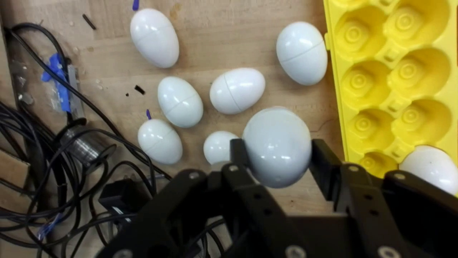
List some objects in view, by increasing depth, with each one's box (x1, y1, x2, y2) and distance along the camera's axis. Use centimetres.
1. yellow egg carton: [324, 0, 458, 177]; 23.9 cm
2. solder wire spool: [55, 118, 116, 174]; 33.0 cm
3. black power adapter: [98, 178, 151, 215]; 33.4 cm
4. blue plastic clip: [41, 53, 72, 113]; 33.4 cm
5. black cable: [201, 234, 208, 258]; 35.2 cm
6. black cable: [0, 178, 36, 196]; 37.1 cm

